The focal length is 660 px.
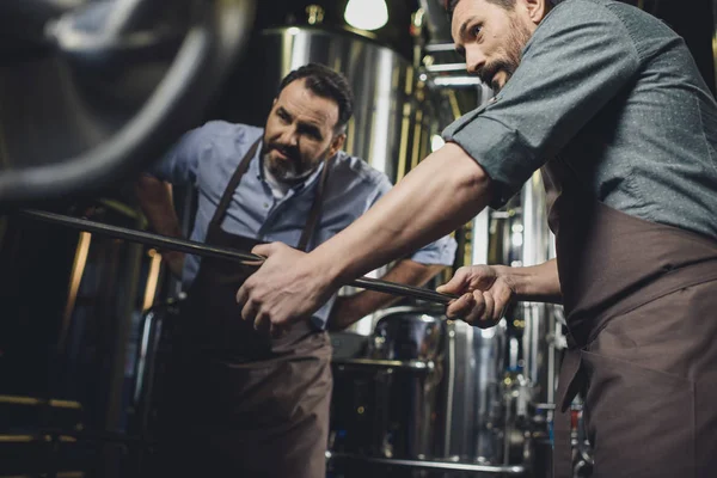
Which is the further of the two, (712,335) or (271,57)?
(271,57)

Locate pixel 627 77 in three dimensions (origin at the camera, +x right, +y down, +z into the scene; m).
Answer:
(0.47, -0.28, 1.16)

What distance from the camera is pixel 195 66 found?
514mm

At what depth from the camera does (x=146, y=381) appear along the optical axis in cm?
277

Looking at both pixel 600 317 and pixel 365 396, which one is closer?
pixel 600 317

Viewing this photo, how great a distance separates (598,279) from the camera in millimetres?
1204

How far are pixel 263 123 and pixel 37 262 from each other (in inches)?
144

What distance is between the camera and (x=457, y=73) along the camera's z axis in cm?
414

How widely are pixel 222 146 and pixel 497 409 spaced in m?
1.66

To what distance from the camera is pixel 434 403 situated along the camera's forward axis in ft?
9.37

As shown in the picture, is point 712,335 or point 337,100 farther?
point 337,100

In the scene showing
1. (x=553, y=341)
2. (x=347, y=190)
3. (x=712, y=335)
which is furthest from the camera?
(x=553, y=341)

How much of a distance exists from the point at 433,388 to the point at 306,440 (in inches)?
33.1

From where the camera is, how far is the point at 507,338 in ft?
10.3

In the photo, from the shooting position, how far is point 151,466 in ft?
7.67

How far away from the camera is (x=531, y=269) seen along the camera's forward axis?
1663mm

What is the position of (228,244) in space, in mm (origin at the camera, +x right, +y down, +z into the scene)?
(-458, 19, 2338)

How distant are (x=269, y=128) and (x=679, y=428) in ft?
6.35

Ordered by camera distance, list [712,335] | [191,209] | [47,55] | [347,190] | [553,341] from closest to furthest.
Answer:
[47,55]
[712,335]
[347,190]
[191,209]
[553,341]

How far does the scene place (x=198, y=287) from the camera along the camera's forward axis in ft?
7.57

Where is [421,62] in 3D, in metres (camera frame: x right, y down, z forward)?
(0.43, -1.20, 4.48)

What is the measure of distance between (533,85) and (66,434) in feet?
7.46

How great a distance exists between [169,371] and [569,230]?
5.26ft
